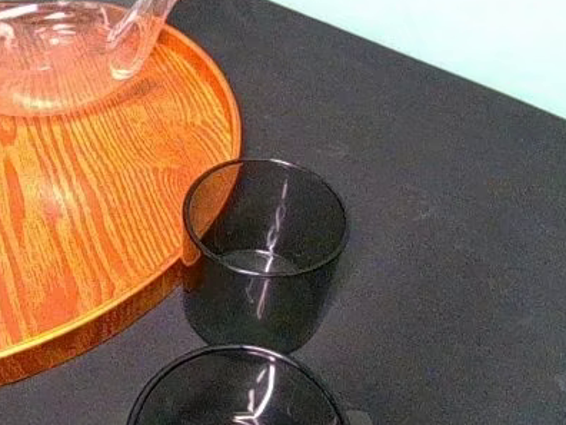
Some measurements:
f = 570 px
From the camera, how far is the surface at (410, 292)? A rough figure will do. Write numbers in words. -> Twenty-seven centimetres.
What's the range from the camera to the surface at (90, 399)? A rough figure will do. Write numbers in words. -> Twenty-one centimetres.
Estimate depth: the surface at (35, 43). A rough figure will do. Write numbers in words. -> Thirty centimetres.
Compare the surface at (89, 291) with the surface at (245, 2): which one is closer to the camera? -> The surface at (89, 291).
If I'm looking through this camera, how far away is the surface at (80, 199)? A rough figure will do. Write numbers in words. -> Twenty-nine centimetres.
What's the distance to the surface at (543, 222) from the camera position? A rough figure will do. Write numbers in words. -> Thirty-two centimetres.
